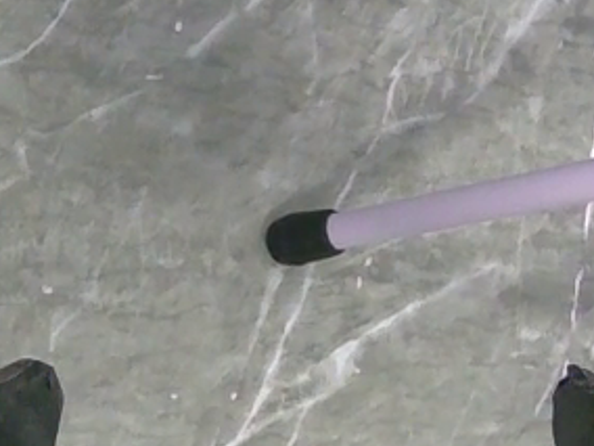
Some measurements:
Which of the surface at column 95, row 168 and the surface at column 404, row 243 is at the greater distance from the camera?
the surface at column 404, row 243
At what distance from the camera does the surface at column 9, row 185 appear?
310 mm
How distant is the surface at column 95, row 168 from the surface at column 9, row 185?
29 mm
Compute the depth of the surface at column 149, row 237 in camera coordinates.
328 mm
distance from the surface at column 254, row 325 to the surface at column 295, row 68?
100 mm
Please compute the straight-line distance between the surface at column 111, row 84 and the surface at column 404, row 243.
131 mm
